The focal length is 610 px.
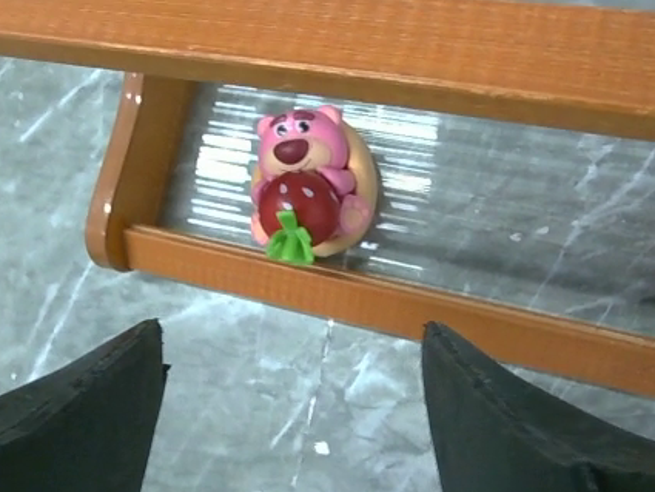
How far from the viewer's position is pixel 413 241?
0.26m

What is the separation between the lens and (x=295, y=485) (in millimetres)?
258

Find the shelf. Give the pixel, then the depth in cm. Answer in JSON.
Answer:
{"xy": [424, 47], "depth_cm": 10.8}

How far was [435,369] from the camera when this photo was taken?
13.3cm

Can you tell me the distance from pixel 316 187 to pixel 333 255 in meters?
0.05

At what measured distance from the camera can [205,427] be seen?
27.2cm

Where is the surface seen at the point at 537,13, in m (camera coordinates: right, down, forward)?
(0.036, -0.040, 0.105)

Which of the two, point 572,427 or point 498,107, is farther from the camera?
point 498,107

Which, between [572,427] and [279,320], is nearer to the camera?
[572,427]

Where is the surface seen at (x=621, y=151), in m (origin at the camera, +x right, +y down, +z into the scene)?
(0.120, -0.038, 0.250)

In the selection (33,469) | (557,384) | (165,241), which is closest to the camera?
(33,469)

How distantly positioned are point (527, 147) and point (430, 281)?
70mm

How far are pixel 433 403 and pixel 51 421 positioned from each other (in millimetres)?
82

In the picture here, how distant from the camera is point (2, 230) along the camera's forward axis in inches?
12.56

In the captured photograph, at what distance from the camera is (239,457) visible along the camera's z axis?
0.27 meters

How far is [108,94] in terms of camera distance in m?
0.32

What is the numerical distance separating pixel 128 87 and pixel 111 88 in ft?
0.20

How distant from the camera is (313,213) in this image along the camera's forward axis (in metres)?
0.23
